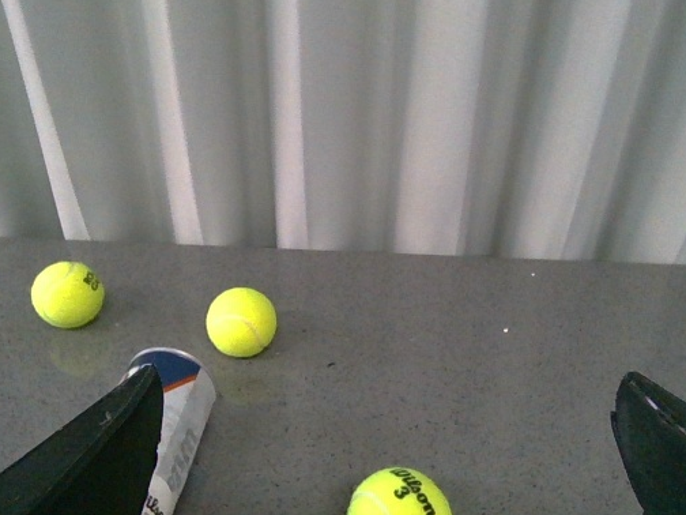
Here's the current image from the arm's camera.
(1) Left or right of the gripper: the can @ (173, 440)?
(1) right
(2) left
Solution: 2
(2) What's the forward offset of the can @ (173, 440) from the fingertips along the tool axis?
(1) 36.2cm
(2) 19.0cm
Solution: 2
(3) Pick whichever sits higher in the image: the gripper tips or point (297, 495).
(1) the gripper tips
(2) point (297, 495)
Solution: 1
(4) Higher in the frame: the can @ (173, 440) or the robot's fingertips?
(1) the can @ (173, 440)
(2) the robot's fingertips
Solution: 2
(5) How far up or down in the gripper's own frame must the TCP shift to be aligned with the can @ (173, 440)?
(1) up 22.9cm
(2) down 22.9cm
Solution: 2
